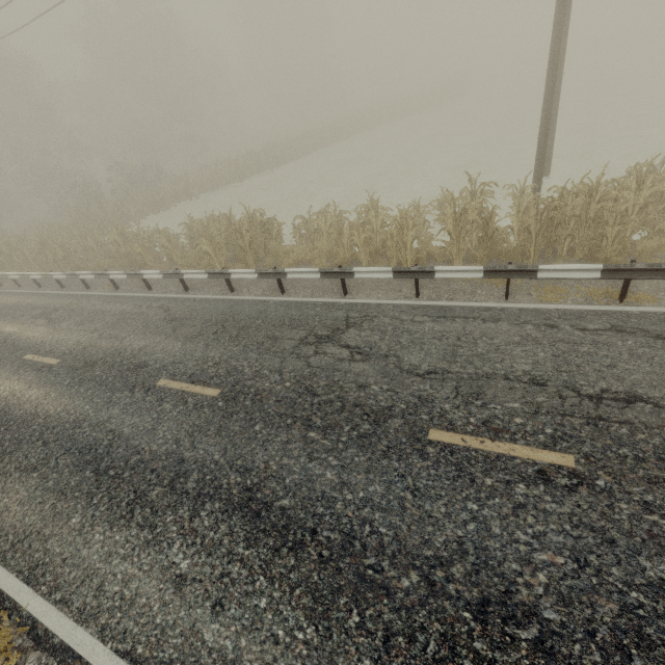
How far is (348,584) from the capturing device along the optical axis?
3.68 metres

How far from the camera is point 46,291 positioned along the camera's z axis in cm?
1495

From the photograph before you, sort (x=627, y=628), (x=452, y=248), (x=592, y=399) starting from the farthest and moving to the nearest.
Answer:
1. (x=452, y=248)
2. (x=592, y=399)
3. (x=627, y=628)

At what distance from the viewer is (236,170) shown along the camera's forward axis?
2789 cm

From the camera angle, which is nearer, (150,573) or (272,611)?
(272,611)

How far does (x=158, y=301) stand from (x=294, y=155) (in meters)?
26.6

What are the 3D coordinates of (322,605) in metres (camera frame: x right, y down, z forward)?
(-0.11, 2.95, 3.59)

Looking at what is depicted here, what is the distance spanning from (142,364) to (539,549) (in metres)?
8.36

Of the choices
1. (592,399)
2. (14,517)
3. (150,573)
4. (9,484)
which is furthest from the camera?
(9,484)

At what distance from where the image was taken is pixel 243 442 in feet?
18.1

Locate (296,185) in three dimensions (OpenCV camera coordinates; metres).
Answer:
(-2.76, -11.30, 25.56)

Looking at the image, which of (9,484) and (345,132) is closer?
(9,484)

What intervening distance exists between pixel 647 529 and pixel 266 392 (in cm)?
546

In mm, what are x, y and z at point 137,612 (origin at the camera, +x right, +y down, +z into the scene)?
(-2324, 3341, 3967)

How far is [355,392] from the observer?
5.86 m

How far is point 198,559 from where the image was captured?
4.25m

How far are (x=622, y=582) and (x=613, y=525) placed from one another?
54 cm

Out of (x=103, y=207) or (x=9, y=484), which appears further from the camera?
(x=103, y=207)

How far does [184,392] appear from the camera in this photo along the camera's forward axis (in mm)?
6898

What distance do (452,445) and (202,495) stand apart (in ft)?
12.2

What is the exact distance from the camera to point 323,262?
10.3 metres

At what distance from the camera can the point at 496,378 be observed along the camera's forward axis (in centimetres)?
543
